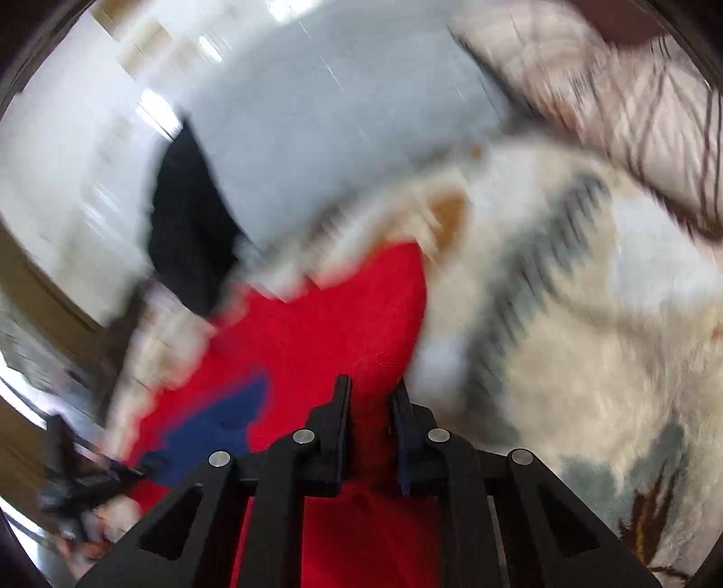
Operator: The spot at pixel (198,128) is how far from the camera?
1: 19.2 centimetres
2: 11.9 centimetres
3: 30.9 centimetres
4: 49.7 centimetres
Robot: 3
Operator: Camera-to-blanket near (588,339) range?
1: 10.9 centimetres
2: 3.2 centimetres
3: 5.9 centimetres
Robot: 1
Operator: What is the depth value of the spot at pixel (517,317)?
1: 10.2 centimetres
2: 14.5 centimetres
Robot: 2
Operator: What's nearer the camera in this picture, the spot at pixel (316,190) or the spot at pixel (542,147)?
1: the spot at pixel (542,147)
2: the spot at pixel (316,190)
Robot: 1
